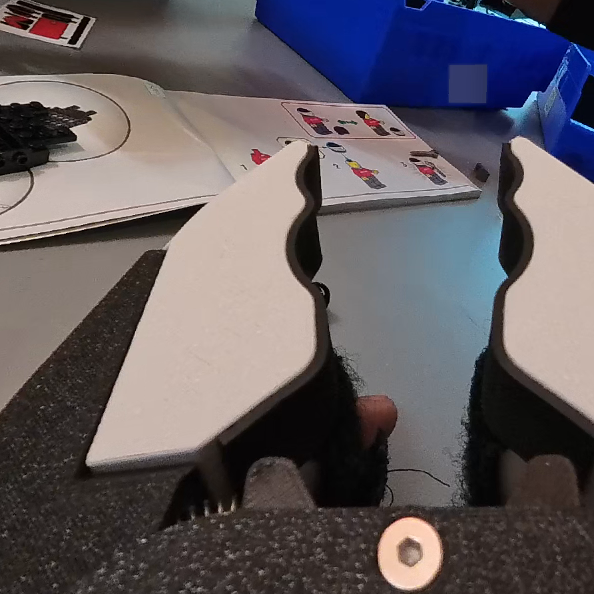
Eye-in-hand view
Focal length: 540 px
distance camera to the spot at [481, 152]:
17.4 inches
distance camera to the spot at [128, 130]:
11.6 inches
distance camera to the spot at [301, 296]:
3.4 inches
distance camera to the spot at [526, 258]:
3.3 inches
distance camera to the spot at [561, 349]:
2.8 inches
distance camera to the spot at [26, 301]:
8.1 inches
